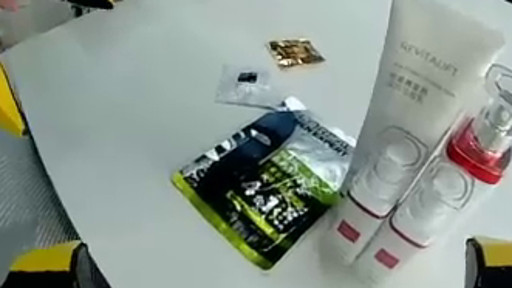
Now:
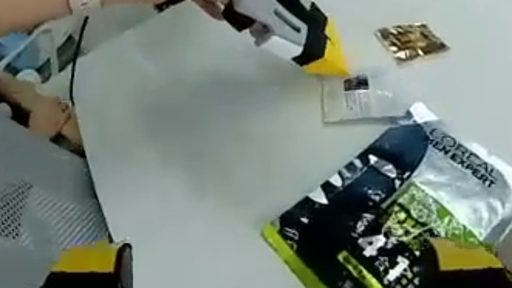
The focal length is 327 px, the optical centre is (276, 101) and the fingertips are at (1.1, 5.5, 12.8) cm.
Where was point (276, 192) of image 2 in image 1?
[179, 150]
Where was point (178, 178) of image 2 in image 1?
[105, 139]
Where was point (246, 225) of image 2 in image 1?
[158, 173]
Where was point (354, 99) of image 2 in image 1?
[241, 88]
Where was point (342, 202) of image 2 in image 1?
[230, 159]
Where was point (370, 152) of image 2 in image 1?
[252, 127]
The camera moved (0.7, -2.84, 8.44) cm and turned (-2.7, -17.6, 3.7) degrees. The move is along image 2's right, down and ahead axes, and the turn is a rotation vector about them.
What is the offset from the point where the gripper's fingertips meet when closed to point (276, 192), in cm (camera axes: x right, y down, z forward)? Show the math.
Same point in image 1: (179, 150)
Lens distortion: small
With the camera's turn undone = (179, 150) rotated by (2.7, 17.6, -3.7) degrees = (285, 135)
Parallax in y = 135 - 192 = -57 px
Pixels from centre = 135 - 101 = 34 px
Depth = (focal length × move down - pixels from centre × move ahead) / parallax = (327 × (-2.84) - 34 × 8.44) / (-57) = (-928.68 - 286.96) / (-57) = -1215.64 / (-57) = 21.3 cm
Right of the camera = (x - centre x) × depth / focal length = (276 - 276) × 21.3 / 327 = 0.0 cm
Down from the camera = (y - centre y) × depth / focal length = (192 - 101) × 21.3 / 327 = 5.9 cm
From the fingertips = (right, down, depth) - fingertips = (0.0, 5.9, 21.3) - (1.1, 5.5, 12.8) = (-1.1, 0.4, 8.5) cm
Between the fingers? no
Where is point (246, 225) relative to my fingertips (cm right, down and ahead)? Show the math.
Same point in image 1: (158, 173)
Lens distortion: small
With the camera's turn undone = (158, 173) rotated by (2.7, 17.6, -3.7) degrees = (268, 157)
Parallax in y = 157 - 225 = -68 px
Pixels from centre = 157 - 101 = 56 px
Depth = (focal length × move down - pixels from centre × move ahead) / parallax = (327 × (-2.84) - 56 × 8.44) / (-68) = (-928.68 - 472.64) / (-68) = -1401.32 / (-68) = 20.6 cm
Right of the camera ≈ -2.0 cm
Down from the camera ≈ 8.2 cm
From the fingertips = (right, down, depth) - fingertips = (-2.0, 8.2, 20.6) - (1.1, 5.5, 12.8) = (-3.1, 2.7, 7.8) cm
Between the fingers? no
